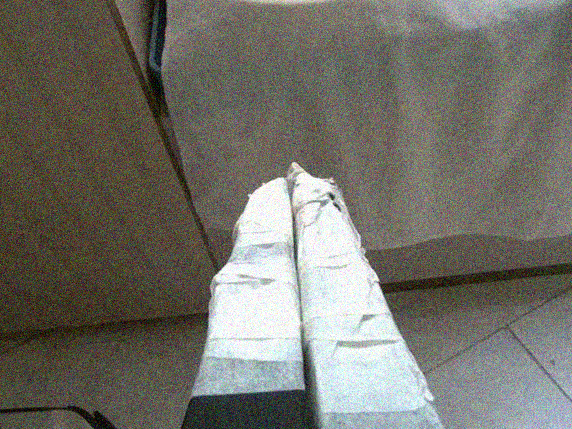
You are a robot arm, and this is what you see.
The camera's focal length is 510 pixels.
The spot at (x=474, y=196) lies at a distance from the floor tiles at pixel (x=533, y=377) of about 30.1 centimeters.
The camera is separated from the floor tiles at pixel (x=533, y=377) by 67.6 centimeters.
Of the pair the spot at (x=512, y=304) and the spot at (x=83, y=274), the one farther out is the spot at (x=512, y=304).
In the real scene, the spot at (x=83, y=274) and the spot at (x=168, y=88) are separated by 30.7 centimeters, point to point.
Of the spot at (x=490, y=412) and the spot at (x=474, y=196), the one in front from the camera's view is the spot at (x=474, y=196).
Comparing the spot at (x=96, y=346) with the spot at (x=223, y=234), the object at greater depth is the spot at (x=96, y=346).
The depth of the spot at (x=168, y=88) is 40.1 centimeters.
